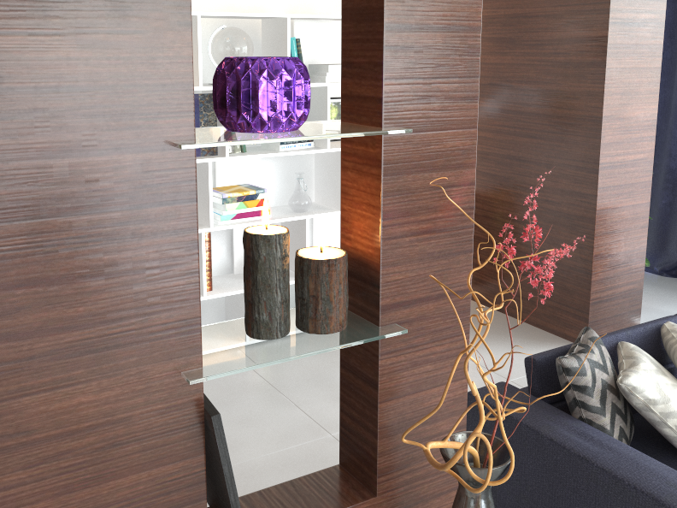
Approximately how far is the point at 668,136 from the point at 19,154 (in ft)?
17.8

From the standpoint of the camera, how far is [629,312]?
4.44 m

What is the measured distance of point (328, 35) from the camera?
167 inches

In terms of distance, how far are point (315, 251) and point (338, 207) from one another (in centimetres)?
318

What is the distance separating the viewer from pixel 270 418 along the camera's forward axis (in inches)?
137

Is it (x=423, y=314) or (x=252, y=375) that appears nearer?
(x=423, y=314)

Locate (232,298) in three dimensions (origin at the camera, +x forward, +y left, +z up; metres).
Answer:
(4.23, 0.59, -0.24)

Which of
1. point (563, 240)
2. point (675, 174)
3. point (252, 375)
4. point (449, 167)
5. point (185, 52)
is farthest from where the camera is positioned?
point (675, 174)

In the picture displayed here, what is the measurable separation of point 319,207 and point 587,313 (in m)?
1.60

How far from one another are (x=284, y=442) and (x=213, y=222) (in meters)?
1.18

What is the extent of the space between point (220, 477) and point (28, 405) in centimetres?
28

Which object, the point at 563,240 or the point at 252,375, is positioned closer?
the point at 252,375

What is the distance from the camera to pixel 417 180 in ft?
3.59

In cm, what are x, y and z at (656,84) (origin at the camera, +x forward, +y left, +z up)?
(413, -175, 93)

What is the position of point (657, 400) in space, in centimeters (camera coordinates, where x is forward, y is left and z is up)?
(248, -102, -46)

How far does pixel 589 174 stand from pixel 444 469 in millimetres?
3455

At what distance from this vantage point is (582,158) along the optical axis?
4.11 metres

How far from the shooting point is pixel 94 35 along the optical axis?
2.65 feet

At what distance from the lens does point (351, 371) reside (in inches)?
47.4

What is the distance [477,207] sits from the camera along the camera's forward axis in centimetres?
489

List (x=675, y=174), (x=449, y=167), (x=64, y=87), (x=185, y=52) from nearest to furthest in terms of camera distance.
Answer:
1. (x=64, y=87)
2. (x=185, y=52)
3. (x=449, y=167)
4. (x=675, y=174)

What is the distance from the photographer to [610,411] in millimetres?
2476
